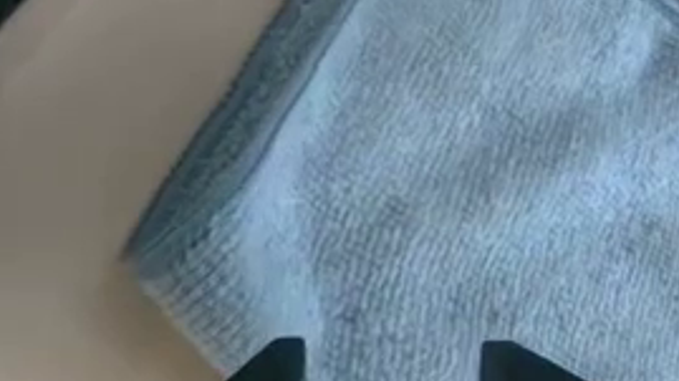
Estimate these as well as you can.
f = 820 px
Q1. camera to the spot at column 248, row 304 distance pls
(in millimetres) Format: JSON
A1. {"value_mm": 127}

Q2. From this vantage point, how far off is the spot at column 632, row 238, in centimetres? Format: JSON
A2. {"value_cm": 17.2}

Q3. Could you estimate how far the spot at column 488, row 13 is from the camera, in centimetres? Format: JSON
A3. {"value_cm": 17.1}

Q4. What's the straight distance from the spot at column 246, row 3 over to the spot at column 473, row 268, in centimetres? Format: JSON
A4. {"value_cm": 6.6}

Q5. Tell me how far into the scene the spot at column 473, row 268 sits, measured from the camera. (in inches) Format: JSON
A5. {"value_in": 5.9}

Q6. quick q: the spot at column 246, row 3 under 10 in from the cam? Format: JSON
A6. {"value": true}

